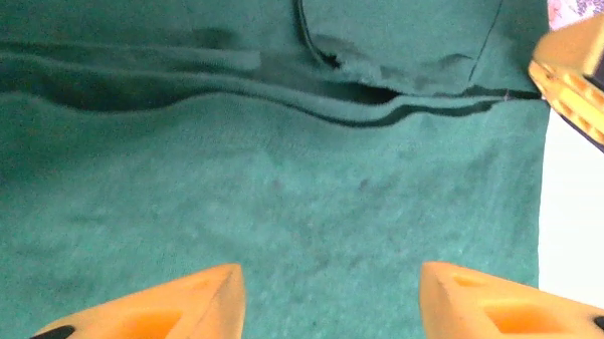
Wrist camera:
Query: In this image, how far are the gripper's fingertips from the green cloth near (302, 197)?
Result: around 8.9 centimetres
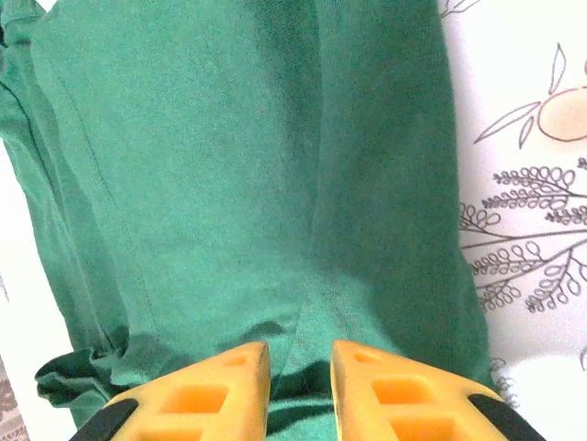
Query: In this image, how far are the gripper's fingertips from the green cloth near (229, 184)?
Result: around 6.5 centimetres
